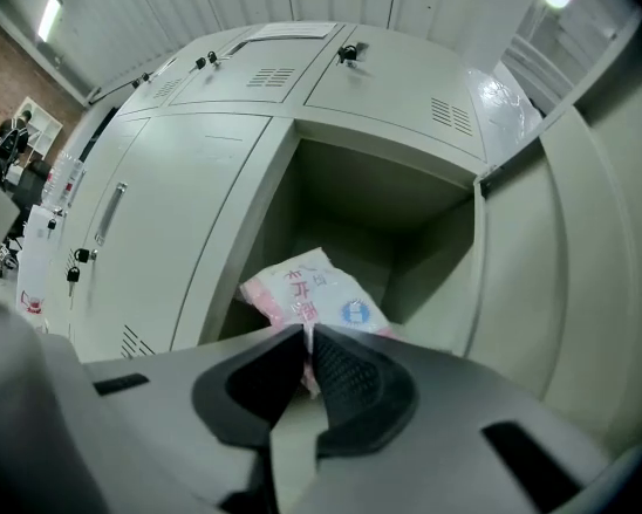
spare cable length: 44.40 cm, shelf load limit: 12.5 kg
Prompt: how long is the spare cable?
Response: The spare cable is 44.40 cm long.

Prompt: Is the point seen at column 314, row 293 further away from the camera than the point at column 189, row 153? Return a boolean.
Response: false

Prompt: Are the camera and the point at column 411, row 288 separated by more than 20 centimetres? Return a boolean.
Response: true

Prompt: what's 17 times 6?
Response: It's 102

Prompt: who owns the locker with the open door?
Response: Can't tell who owns it from the photo.

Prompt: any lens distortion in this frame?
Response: Yes, strong fisheye distortion

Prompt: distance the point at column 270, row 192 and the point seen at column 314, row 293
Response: Just about 12.1 centimetres.

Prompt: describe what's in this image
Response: A wrist or hand-held camera view of a black-fingered gripper at a white and pink plastic package, in front of an open compartment in a pale metal locker cabinet.

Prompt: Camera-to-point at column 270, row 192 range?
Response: I'd estimate 18.4 centimetres.

